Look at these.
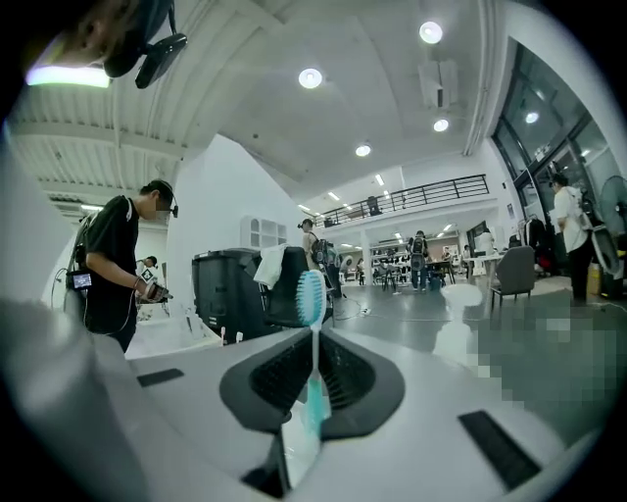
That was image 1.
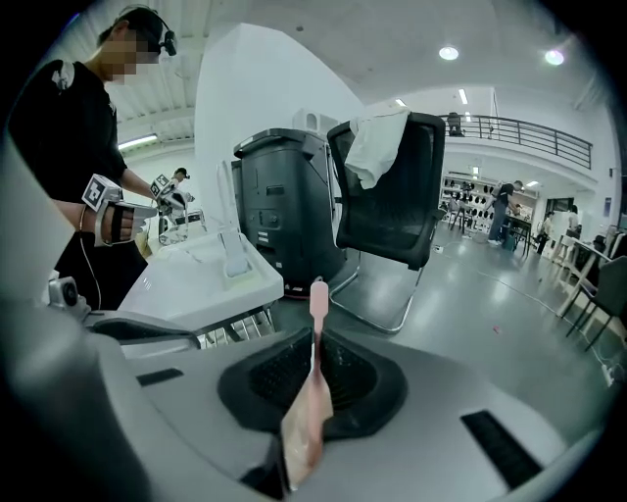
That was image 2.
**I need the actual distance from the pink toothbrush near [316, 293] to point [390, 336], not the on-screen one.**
0.87 m.

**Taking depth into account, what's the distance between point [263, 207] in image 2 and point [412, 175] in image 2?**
0.77 m.

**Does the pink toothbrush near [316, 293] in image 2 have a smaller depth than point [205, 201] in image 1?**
Yes.

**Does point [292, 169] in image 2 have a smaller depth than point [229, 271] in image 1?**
Yes.

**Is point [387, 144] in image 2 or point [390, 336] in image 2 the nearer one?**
Point [387, 144] in image 2.

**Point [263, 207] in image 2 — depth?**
0.82 m.

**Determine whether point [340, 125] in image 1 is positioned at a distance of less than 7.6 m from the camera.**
Yes.

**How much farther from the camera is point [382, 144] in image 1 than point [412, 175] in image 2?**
3.97 m.

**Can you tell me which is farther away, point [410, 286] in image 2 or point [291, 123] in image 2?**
Point [291, 123] in image 2.

